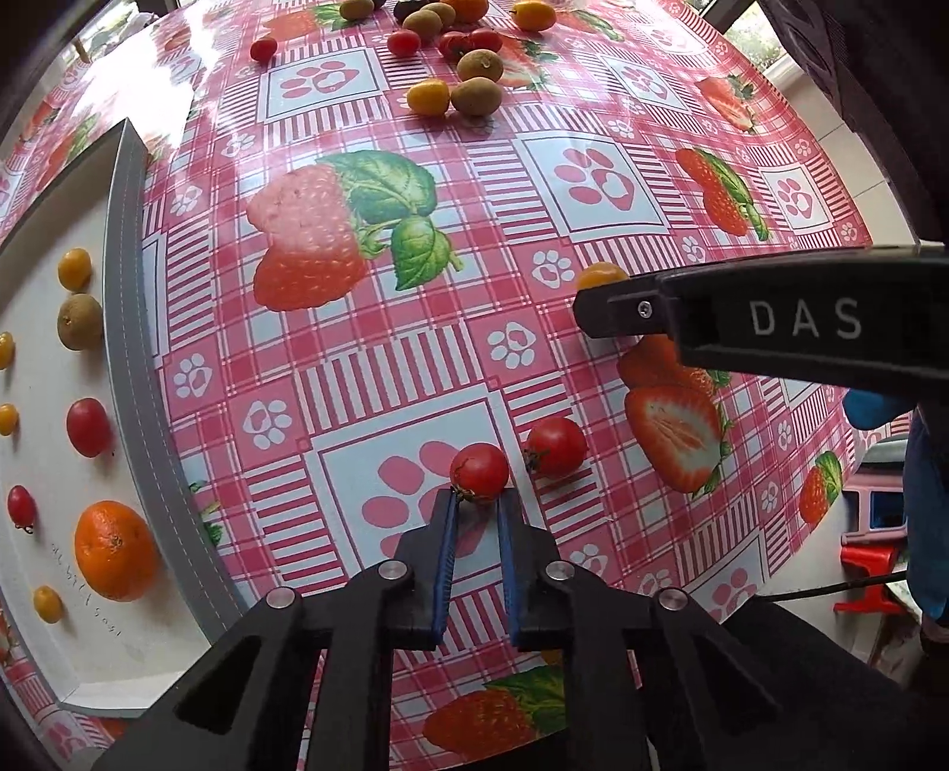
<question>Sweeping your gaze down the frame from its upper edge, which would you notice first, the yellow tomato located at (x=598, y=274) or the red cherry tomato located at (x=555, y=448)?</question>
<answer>the yellow tomato</answer>
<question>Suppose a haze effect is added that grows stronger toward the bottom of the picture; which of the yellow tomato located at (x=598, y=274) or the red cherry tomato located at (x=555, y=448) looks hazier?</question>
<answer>the red cherry tomato</answer>
